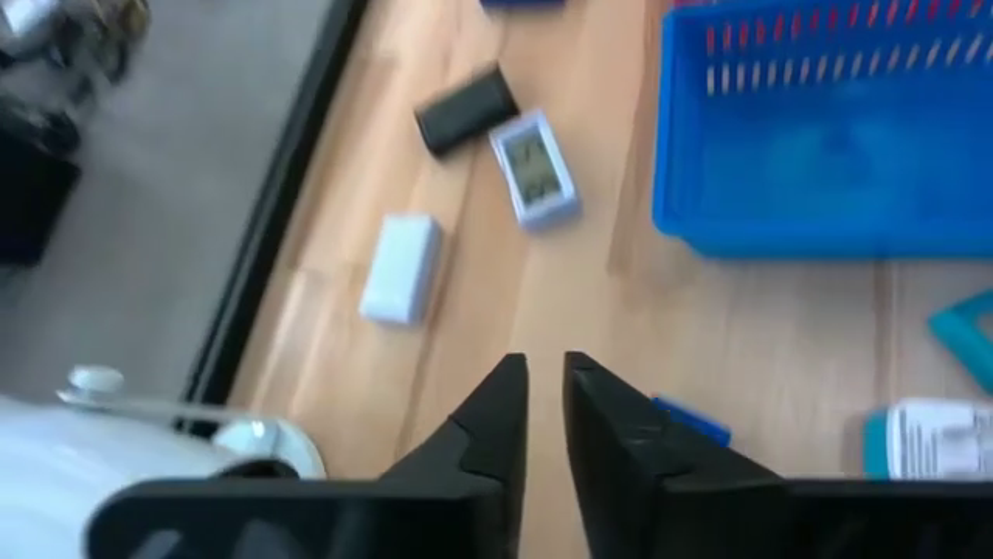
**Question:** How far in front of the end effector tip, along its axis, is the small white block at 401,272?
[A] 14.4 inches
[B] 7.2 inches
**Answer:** B

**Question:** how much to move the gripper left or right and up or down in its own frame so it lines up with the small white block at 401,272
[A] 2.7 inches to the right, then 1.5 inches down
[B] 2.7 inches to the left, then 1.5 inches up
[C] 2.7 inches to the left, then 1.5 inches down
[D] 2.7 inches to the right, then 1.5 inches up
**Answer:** C

